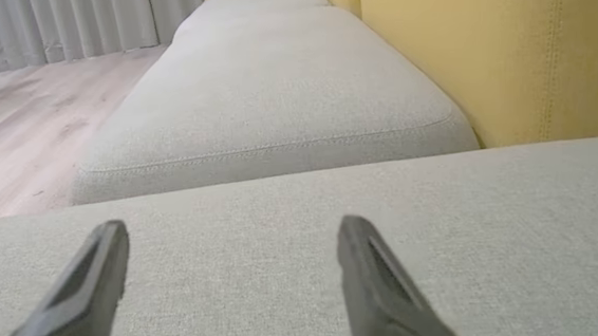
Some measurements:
Operator: Camera distance of the spot at pixel <255, 103>?
Robot: 755 millimetres
Operator: Guess how far the spot at pixel <10, 305> is from the lens.
Robot: 316 millimetres
Operator: Tell me by how much the spot at pixel <66, 110> is farther from the camera than the spot at pixel <266, 5>.
Robot: 563 millimetres
